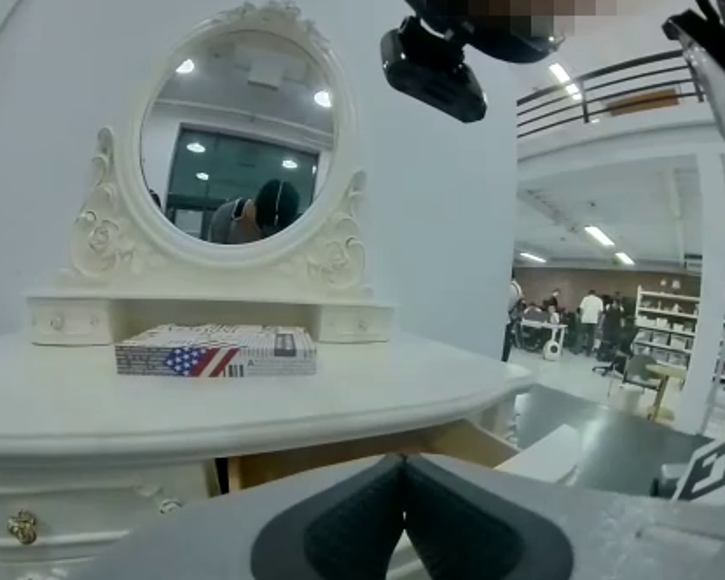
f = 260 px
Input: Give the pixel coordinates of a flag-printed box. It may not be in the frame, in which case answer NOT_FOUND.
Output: (x=215, y=352)
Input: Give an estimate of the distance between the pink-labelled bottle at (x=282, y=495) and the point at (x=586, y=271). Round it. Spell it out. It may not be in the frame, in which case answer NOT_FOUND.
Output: NOT_FOUND
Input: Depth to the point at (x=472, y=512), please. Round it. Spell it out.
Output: Six centimetres
